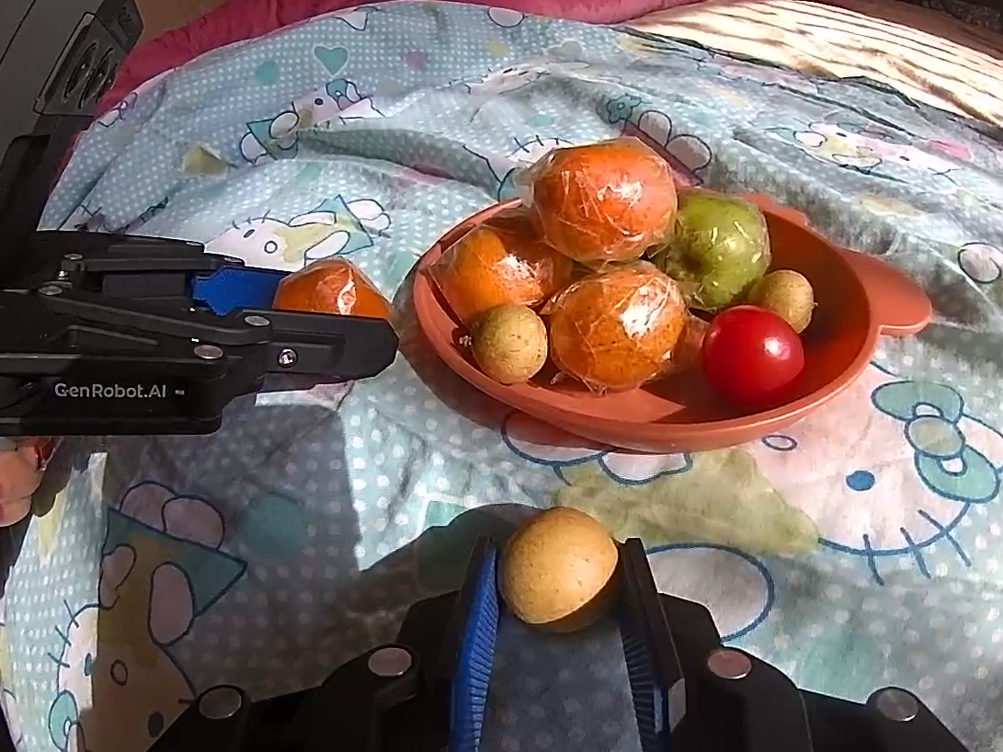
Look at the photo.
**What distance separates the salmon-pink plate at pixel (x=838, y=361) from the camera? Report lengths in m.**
Roughly 0.132 meters

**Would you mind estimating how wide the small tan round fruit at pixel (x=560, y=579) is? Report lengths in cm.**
Roughly 2.5 centimeters

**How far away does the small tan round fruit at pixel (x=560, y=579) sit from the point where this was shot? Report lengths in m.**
Roughly 0.105 meters

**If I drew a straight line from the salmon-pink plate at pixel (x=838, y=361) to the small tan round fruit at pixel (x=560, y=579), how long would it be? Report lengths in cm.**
Roughly 8.9 centimeters

